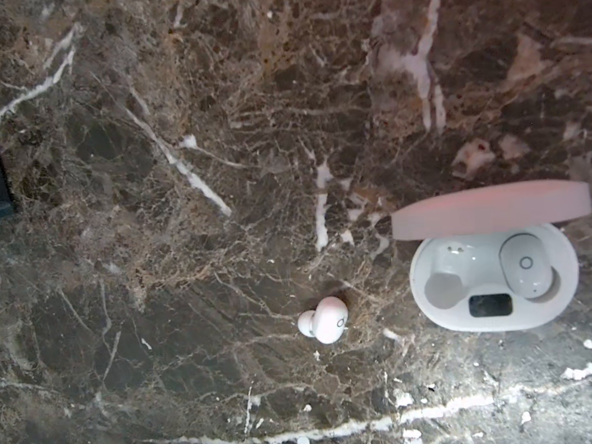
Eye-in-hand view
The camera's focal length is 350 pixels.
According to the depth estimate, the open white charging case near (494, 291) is 12 cm from the camera.
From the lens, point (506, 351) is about 13 cm away.
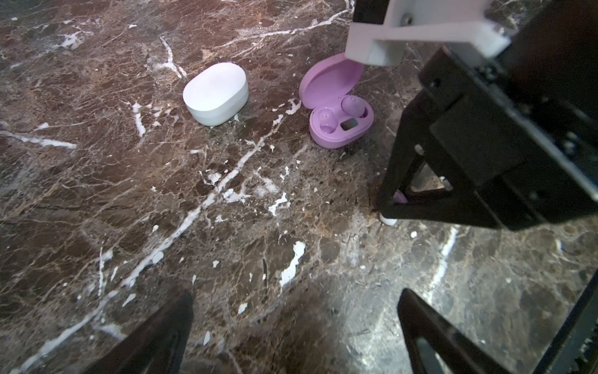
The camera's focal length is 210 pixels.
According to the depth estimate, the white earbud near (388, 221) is 17 cm from the camera.
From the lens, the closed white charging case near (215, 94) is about 18 cm away.
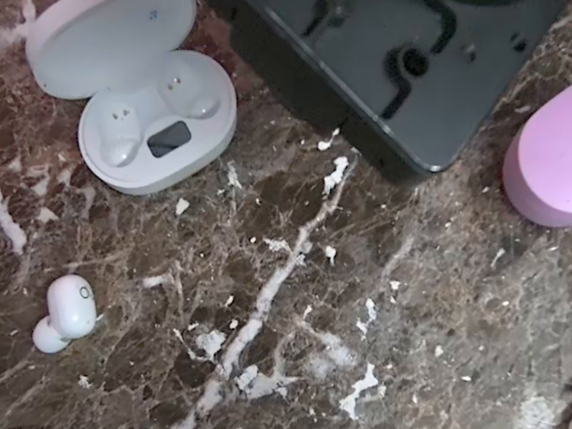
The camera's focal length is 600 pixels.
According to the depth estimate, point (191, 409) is 21 cm from the camera.
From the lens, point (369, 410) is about 21 cm away.
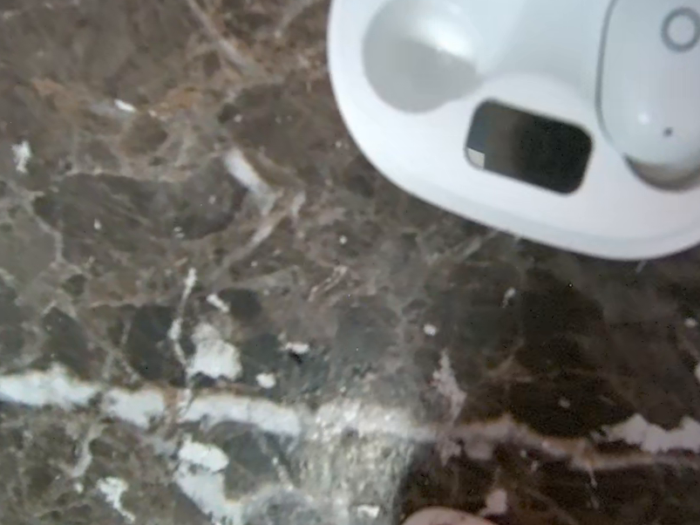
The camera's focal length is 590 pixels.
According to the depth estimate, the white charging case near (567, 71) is 7 cm from the camera.
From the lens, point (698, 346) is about 8 cm away.
